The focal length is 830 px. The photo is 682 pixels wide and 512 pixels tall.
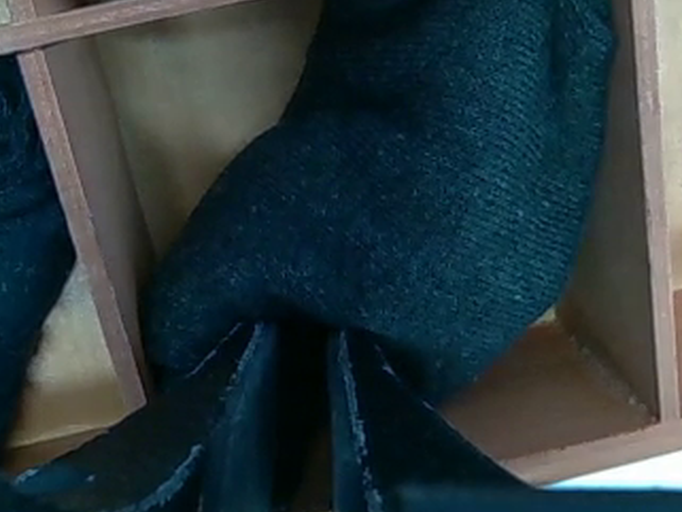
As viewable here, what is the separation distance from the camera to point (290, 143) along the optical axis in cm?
13.4

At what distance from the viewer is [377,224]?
0.413 feet

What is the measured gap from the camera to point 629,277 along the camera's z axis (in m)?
0.138

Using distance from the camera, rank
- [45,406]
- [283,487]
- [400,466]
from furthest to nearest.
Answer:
[45,406], [283,487], [400,466]

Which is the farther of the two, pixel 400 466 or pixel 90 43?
pixel 90 43

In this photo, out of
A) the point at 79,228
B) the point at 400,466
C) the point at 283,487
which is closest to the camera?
the point at 400,466

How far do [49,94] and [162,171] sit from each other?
51mm

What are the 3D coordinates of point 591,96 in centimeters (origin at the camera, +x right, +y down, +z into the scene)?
(3.8, -2.4, 12.5)

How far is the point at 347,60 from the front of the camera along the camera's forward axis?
0.440 ft

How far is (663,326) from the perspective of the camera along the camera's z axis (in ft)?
0.441

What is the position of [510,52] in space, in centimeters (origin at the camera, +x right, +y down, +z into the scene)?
(2.5, -3.0, 12.0)

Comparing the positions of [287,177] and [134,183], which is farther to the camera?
[134,183]

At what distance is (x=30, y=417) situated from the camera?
6.83 inches

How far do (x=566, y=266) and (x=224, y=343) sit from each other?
2.21 inches

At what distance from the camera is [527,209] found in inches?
4.96

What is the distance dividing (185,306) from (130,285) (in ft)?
0.034

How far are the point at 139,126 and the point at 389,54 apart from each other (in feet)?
0.179

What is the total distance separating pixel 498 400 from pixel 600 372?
2.0cm

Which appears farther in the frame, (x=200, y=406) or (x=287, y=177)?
(x=287, y=177)

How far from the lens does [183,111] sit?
6.19 inches

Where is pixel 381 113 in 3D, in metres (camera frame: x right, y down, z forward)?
(0.006, -0.022, 0.128)

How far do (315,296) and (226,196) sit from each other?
2.4 cm

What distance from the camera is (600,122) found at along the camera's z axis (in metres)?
0.129
